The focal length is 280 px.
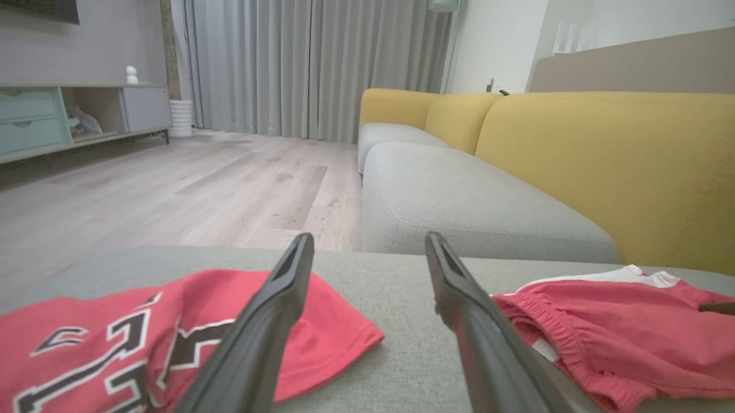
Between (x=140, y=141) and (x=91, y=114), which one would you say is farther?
(x=140, y=141)

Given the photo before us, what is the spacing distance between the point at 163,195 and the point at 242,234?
64.7 cm

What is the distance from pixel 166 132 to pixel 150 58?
2.579 ft

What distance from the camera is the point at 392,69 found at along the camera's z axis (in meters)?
3.301

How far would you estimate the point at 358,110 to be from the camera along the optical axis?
345.5 cm

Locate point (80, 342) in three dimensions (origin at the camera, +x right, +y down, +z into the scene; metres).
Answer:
(-0.154, 0.066, 0.142)

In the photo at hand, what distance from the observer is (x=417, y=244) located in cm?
57.2

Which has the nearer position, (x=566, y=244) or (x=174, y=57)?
(x=566, y=244)

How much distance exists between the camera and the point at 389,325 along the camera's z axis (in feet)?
0.801

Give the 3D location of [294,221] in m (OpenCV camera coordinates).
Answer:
(-0.339, 0.012, 1.301)

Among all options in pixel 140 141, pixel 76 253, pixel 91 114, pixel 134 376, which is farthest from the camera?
pixel 140 141

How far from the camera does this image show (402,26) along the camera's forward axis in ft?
10.284

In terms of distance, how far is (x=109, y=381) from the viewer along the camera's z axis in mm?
127

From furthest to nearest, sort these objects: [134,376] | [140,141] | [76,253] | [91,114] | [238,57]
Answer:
[238,57] > [140,141] > [91,114] > [76,253] > [134,376]

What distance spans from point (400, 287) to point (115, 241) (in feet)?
3.899

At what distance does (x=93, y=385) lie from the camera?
126 millimetres

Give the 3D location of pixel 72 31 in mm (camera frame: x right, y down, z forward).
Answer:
(-2041, -1302, 1786)

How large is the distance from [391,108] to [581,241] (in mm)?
2439

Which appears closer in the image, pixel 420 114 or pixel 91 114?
pixel 91 114

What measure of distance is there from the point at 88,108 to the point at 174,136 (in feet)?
2.746

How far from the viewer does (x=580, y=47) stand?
1484 millimetres

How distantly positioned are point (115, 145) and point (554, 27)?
3308mm

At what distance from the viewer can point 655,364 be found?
18.1 centimetres
